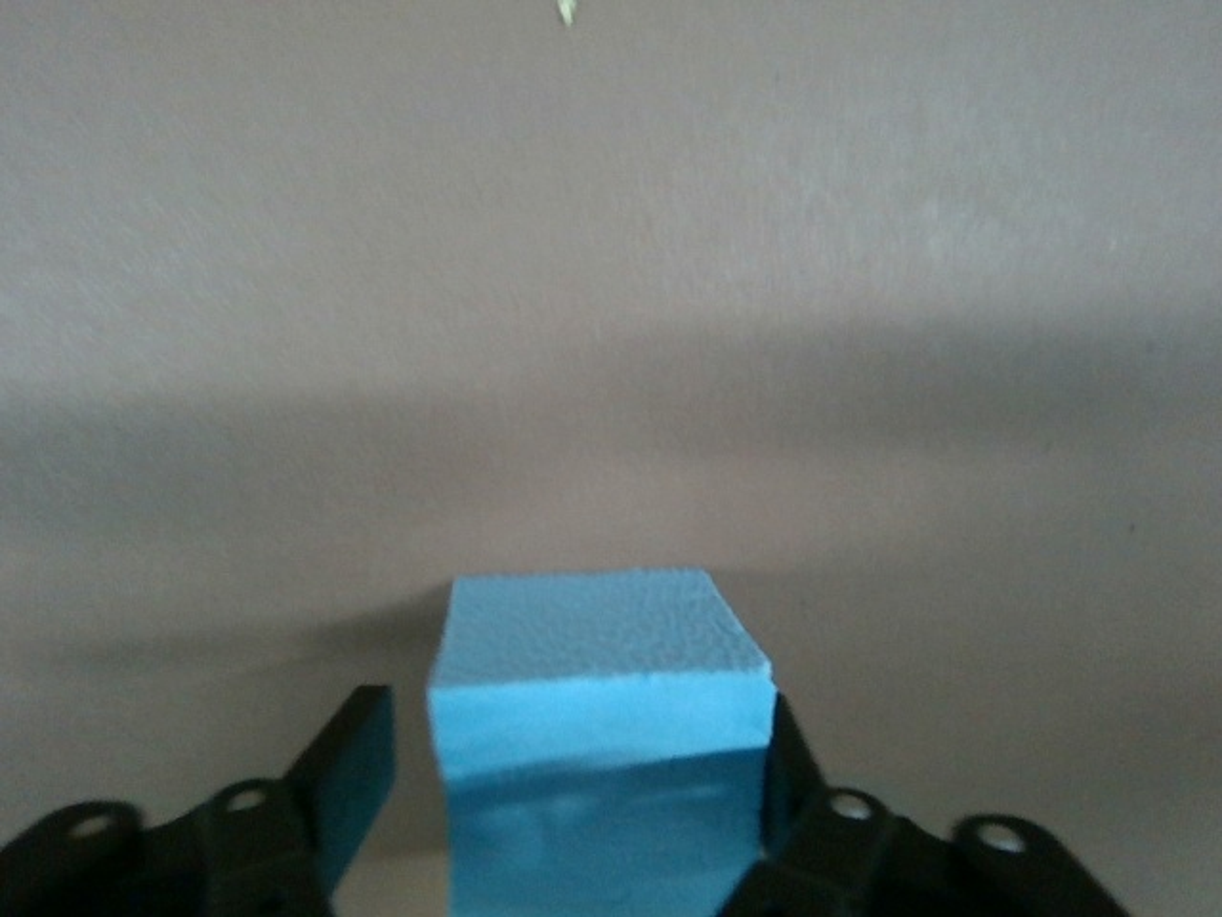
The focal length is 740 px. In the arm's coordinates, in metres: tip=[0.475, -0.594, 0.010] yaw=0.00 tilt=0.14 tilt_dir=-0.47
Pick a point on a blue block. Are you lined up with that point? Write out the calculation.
Blue block: pixel (602, 726)
Where the gripper would land: (570, 746)
Gap right in the picture ≈ 0.004 m
Gap up in the picture ≈ 0.024 m
Picture right, in the arm's axes = (cos(yaw), sin(yaw)) = (cos(0.00), sin(0.00)) = (1.000, 0.000)
Picture up, in the arm's axes = (-sin(yaw), cos(yaw)) = (0.000, 1.000)
Move = gap right * picture right + gap up * picture up = 0.004 * (1.000, 0.000) + 0.024 * (0.000, 1.000) = (0.004, 0.024) m
Goal = tip + move = (0.475, -0.594) + (0.004, 0.024) = (0.479, -0.570) m
Distance to move = sqrt(0.004^2 + 0.024^2) = 0.024 m
Lined up (within 0.02 m)? 0.024 >= 0.02, so no
